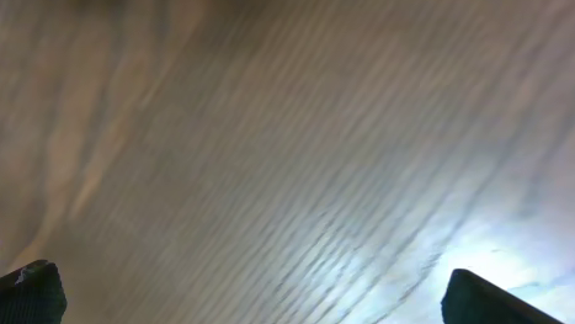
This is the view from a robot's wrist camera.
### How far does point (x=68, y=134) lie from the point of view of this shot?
The depth is 0.201 meters.

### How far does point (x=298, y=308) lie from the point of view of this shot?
The depth is 0.222 meters.

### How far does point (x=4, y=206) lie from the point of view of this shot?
The depth is 0.215 meters.

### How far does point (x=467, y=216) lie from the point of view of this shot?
The depth is 0.202 meters.

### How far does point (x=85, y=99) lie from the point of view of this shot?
The depth is 0.195 meters.

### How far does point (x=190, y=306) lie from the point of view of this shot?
The depth is 0.225 meters.

